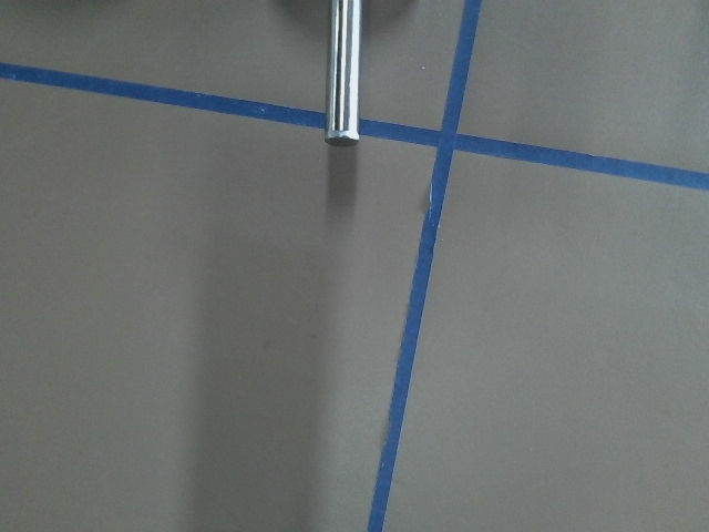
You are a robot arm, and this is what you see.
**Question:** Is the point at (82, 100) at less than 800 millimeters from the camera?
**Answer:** yes

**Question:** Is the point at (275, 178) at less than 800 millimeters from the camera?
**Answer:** yes

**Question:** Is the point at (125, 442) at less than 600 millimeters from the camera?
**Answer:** yes

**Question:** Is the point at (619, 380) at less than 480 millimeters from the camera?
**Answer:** yes

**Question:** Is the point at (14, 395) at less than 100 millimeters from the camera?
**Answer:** no

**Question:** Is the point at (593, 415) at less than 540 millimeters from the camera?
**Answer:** yes

